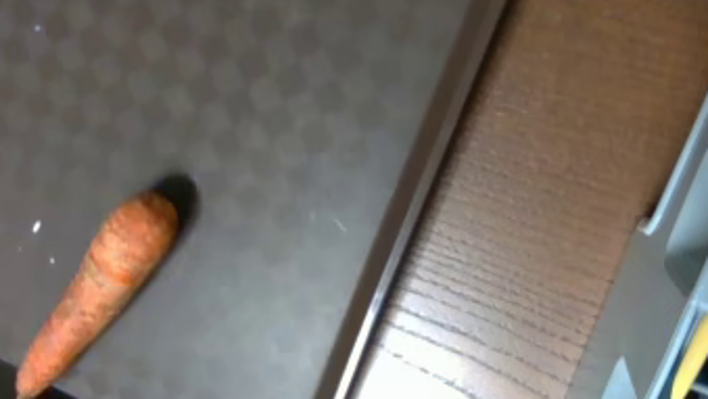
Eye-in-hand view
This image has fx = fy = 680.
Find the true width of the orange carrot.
0.9 inches

